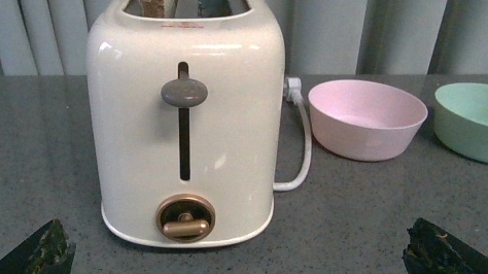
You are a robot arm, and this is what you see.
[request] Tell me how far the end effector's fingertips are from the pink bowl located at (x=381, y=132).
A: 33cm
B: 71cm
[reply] A
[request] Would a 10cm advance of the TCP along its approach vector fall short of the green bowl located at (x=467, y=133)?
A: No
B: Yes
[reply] B
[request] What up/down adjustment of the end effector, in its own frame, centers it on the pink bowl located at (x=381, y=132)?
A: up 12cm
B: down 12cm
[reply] B
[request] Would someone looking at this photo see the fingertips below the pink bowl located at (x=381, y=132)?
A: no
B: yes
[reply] B
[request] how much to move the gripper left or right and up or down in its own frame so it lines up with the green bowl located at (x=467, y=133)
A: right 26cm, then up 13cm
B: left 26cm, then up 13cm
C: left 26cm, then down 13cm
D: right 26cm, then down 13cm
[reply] D
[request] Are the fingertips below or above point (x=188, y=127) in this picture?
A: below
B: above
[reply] A
